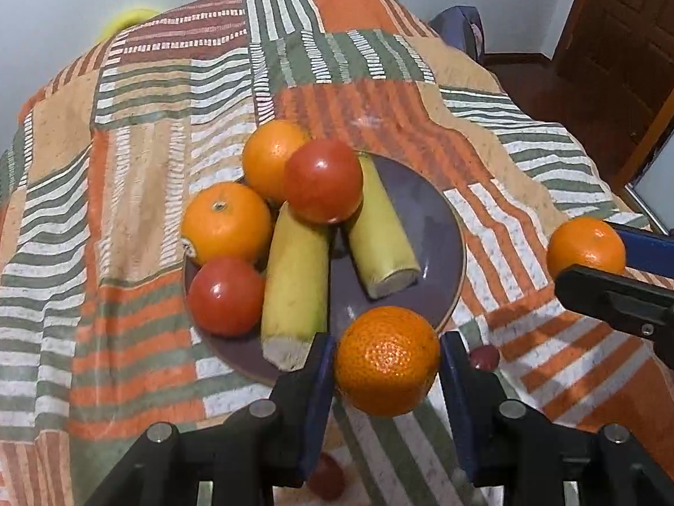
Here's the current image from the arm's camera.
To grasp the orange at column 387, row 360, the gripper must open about 3.3 cm.
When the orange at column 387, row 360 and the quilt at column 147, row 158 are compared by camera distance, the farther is the quilt.
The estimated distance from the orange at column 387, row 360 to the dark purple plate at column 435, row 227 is 15.7 cm.
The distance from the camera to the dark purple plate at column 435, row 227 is 24.7 cm.
